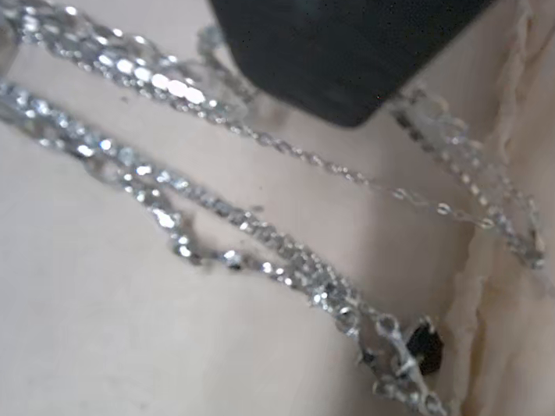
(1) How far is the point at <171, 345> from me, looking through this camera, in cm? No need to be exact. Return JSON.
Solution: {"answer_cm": 10}
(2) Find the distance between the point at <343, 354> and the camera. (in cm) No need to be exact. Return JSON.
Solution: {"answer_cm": 10}
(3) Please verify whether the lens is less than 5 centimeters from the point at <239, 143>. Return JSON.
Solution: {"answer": false}
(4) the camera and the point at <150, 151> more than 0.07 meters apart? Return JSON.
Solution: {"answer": true}
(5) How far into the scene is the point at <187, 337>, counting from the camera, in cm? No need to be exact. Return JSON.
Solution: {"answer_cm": 10}
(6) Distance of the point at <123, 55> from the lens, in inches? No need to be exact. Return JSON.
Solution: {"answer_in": 4}
